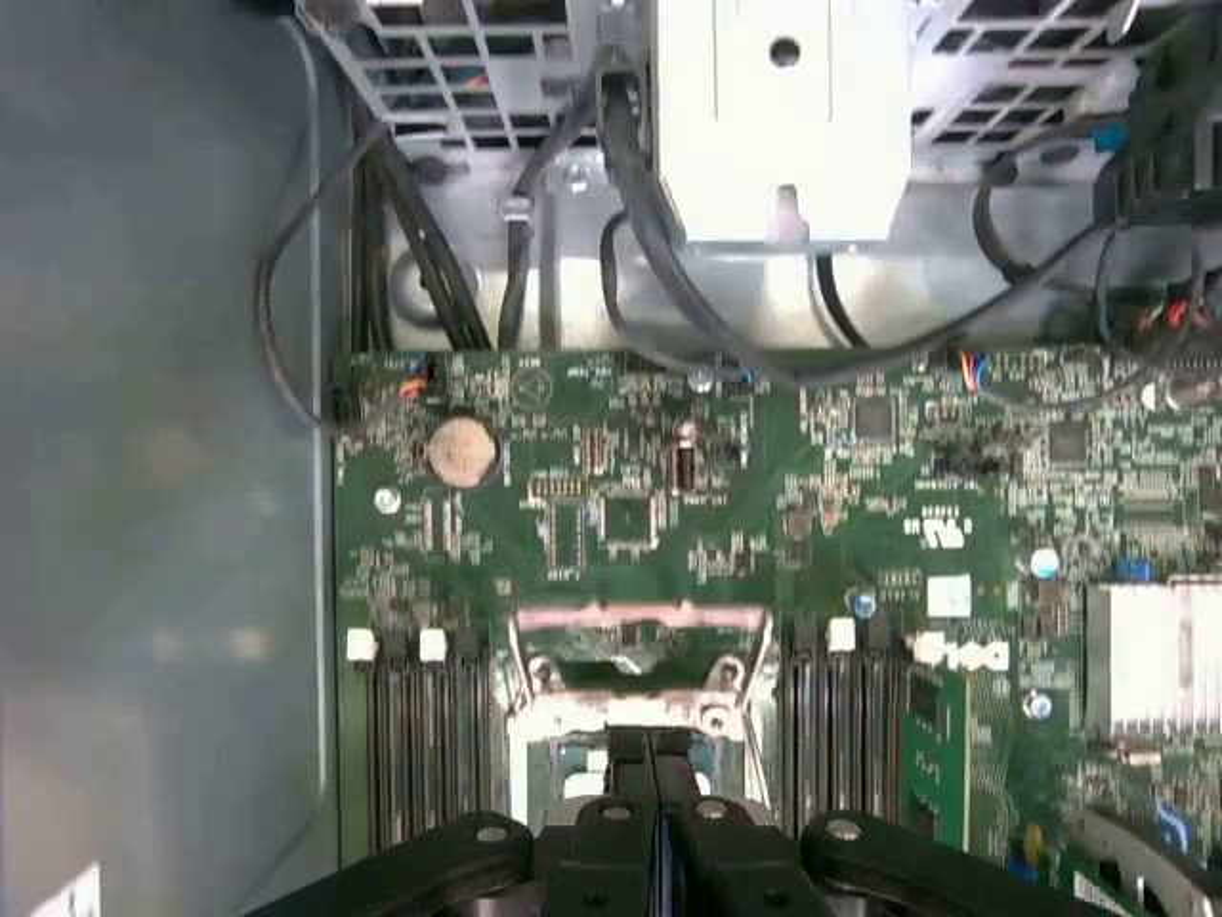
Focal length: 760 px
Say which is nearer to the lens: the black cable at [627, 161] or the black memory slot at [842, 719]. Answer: black cable
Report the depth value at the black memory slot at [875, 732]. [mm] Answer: 225
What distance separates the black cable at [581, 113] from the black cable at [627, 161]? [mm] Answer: 56
